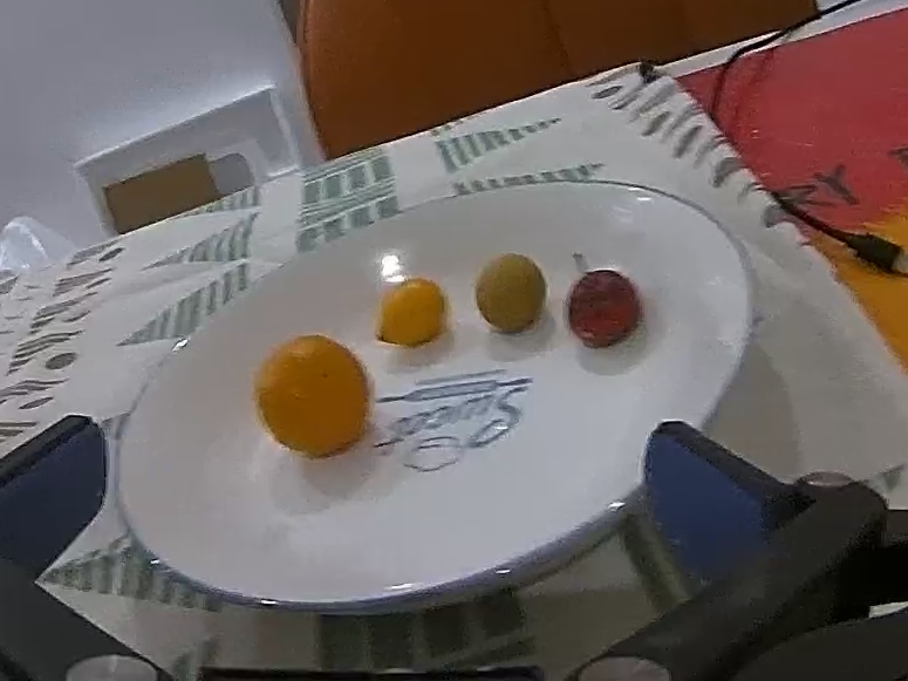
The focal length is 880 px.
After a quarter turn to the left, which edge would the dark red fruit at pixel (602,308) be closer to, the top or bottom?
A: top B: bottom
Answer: A
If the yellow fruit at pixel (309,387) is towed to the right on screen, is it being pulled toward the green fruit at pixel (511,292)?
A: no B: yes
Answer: B
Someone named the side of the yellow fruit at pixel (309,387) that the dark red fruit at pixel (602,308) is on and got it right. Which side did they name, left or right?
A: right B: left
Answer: A
